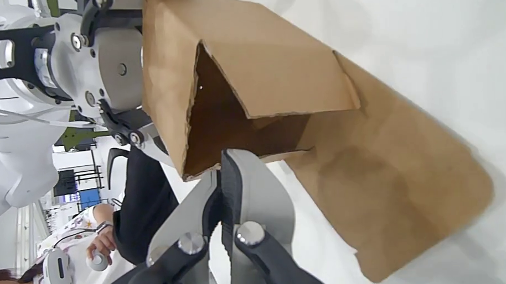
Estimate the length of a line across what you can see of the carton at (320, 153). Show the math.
Physical size ≈ 19.1 cm
Endpoints: (143, 42), (450, 234)
Size in pixels = sqrt((450 - 143)^2 + (234 - 42)^2) = 362 px
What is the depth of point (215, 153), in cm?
16.6
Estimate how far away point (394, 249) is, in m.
0.129
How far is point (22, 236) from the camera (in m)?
5.126
